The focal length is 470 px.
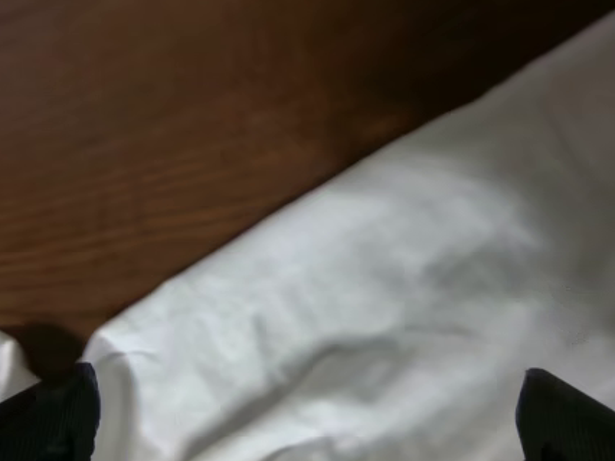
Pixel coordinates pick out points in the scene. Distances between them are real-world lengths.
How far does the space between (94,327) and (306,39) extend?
16.1cm

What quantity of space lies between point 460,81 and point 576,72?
0.032 meters

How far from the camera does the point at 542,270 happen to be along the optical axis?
13.7cm

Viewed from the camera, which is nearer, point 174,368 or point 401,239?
point 401,239

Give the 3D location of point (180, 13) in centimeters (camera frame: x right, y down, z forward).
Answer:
(-5.0, -8.5, 18.3)

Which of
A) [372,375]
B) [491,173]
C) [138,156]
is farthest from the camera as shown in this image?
[138,156]

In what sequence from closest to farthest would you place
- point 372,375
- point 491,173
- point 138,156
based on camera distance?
point 491,173 → point 372,375 → point 138,156

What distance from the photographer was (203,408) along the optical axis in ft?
0.645

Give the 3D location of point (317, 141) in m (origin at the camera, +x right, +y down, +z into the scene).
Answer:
(0.004, -0.031, 0.164)

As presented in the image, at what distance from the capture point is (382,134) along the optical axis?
0.155 metres

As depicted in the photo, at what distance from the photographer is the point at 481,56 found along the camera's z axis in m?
0.140

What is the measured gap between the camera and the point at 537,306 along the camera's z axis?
0.453 feet

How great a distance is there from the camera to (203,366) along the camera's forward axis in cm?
19.5

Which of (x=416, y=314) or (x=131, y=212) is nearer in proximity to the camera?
(x=416, y=314)

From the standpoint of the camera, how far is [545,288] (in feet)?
0.450

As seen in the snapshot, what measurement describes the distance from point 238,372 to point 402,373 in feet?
0.223

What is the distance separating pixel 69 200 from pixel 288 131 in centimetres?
11.8

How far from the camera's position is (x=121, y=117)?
201 millimetres

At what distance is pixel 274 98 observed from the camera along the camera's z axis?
17.0 cm

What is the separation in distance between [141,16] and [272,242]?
0.357ft

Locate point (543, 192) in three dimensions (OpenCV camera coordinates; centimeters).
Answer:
(6.9, -1.1, 13.6)

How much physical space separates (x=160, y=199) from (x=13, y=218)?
97 millimetres

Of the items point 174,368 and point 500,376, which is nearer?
point 500,376
